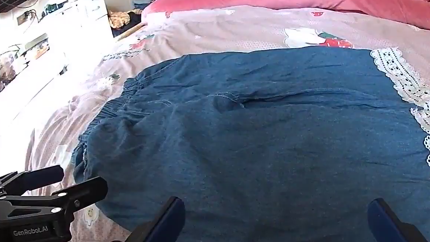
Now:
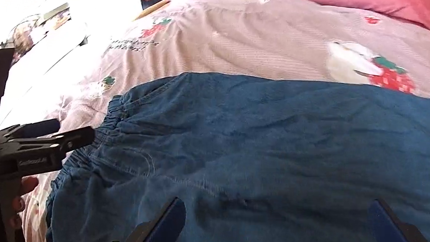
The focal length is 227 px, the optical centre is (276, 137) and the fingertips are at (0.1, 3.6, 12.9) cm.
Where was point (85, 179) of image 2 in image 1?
[115, 123]
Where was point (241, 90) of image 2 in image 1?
[228, 60]
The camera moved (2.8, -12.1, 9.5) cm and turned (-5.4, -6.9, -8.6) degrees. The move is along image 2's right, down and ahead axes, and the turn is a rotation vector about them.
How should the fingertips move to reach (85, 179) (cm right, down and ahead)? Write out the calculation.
In image 1: (115, 123)
Lens distortion: too large to triangulate
Depth ≈ 17.8 cm
Right of the camera ≈ -20.9 cm
Down from the camera ≈ 4.6 cm
Offset = (right, down, depth) - fingertips = (-20.9, 4.6, 17.8) - (0.1, 3.6, 12.9) = (-21.0, 1.0, 4.9) cm
Would closing now pinch that exact spot? no
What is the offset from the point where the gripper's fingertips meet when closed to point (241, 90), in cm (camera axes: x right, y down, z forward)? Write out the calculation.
In image 1: (228, 60)
Lens distortion: too large to triangulate
Depth ≈ 27.3 cm
Right of the camera = (x - centre x) · depth / focal length = (241 - 276) · 27.3 / 227 = -4.2 cm
Down from the camera = (y - centre y) · depth / focal length = (90 - 137) · 27.3 / 227 = -5.7 cm
Offset = (right, down, depth) - fingertips = (-4.2, -5.7, 27.3) - (0.1, 3.6, 12.9) = (-4.3, -9.3, 14.4) cm
Would closing now pinch that exact spot? no
